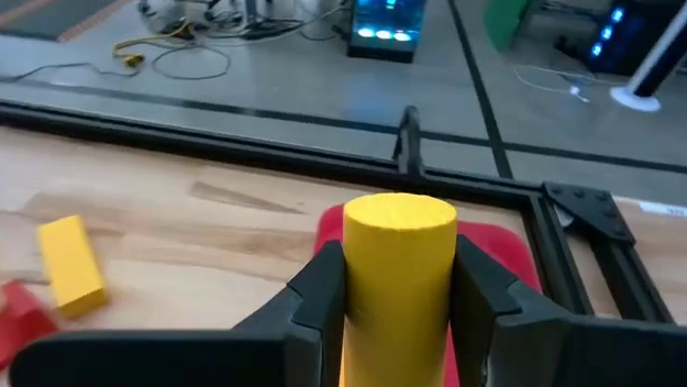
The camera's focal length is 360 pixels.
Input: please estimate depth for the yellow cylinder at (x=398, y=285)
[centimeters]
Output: 8.2
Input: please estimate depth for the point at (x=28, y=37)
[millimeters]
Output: 2276
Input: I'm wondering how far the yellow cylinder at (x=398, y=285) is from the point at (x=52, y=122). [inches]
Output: 15.9
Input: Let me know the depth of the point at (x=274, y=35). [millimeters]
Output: 2625
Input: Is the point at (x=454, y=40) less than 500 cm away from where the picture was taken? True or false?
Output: True
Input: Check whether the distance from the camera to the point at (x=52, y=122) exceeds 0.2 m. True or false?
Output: True
